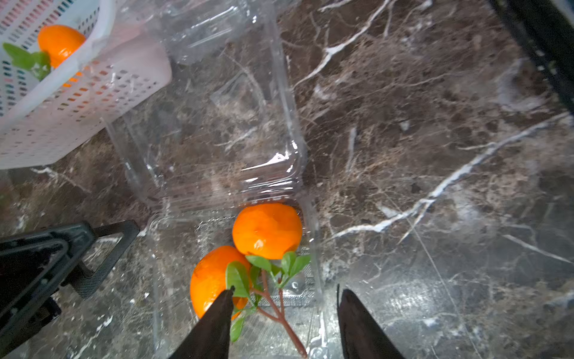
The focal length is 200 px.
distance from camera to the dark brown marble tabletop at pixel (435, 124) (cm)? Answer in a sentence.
The dark brown marble tabletop at pixel (435, 124) lies at roughly 18.2 cm from the camera.
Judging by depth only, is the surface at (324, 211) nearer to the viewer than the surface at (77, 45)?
Yes
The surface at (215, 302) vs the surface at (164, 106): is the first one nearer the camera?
Yes
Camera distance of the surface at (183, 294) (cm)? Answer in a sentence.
In this image, the depth of the surface at (183, 294) is roughly 25.6 cm.
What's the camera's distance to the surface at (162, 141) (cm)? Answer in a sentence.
The distance between the lens and the surface at (162, 141) is 27.7 cm.
